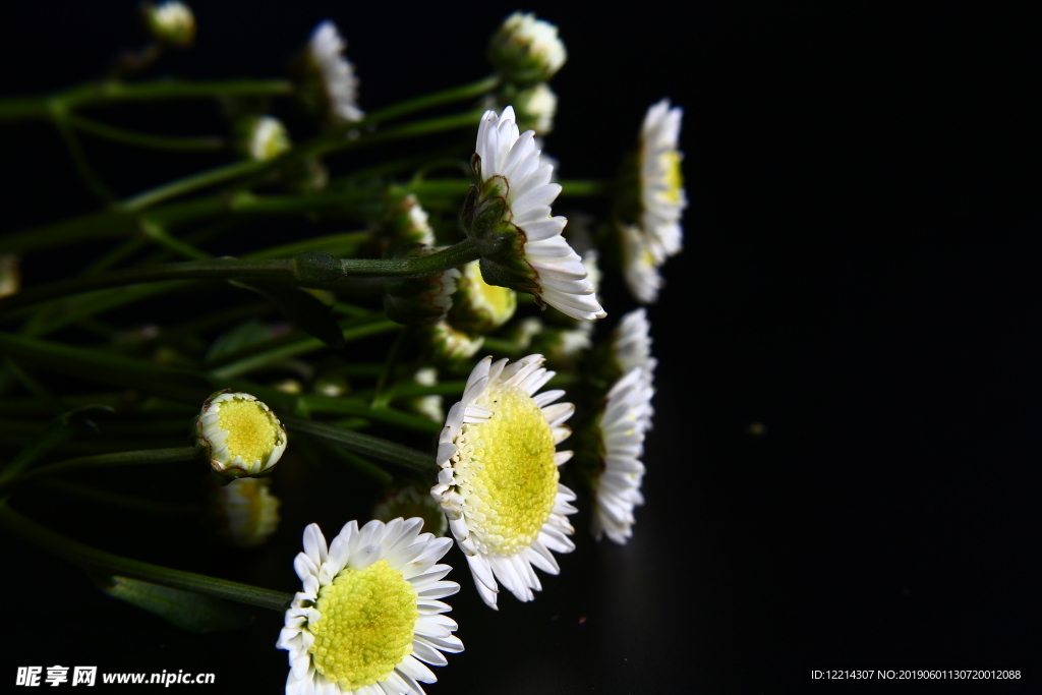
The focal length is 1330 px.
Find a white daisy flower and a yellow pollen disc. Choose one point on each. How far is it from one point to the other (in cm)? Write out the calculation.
White daisy flower: at (506, 475), depth ~ 13.9 cm
Yellow pollen disc: at (508, 472), depth ~ 13.9 cm
Gap across the image ~ 0.0 cm
Depth gap = 13.9 - 13.9 = 0.0 cm
Total distance = sqrt(gap across the image**2 + depth gap**2) = sqrt(0.0**2 + 0.0**2) = 0.0 cm
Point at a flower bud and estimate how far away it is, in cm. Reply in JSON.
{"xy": [239, 436], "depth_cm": 12.9}
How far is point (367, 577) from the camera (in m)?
0.132
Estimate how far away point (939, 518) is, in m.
0.192
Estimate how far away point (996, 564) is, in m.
0.183
